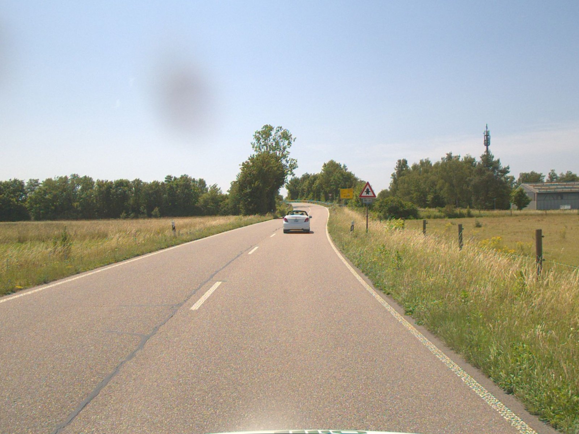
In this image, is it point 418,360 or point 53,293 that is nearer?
point 418,360

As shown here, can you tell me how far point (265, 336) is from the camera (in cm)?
736

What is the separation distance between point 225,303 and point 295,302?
4.06 ft

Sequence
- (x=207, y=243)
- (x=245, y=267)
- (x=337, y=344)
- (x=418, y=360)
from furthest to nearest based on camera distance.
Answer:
1. (x=207, y=243)
2. (x=245, y=267)
3. (x=337, y=344)
4. (x=418, y=360)

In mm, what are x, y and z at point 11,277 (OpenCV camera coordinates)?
(-5866, 1226, 12334)

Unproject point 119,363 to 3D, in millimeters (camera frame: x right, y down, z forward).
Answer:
(-1705, 1402, 5875)

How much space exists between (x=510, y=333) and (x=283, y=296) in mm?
4986

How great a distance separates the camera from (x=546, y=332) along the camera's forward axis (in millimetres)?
6631

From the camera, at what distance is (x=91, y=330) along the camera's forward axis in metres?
7.53

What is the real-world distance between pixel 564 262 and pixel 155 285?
14.5 m

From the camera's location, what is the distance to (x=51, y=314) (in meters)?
8.64

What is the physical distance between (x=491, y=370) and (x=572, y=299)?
3.40 meters

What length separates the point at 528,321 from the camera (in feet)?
23.5

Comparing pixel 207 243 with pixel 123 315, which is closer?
pixel 123 315

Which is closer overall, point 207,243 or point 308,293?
point 308,293

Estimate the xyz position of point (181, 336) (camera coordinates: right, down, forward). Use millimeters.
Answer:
(-1328, 1409, 7208)

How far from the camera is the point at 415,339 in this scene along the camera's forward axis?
7.29 meters

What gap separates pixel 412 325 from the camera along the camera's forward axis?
8219mm

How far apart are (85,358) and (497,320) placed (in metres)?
4.76

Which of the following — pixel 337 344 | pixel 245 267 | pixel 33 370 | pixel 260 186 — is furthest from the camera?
pixel 260 186

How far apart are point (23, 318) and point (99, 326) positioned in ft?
4.10

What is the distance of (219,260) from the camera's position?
1789cm

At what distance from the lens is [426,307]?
8.66 m
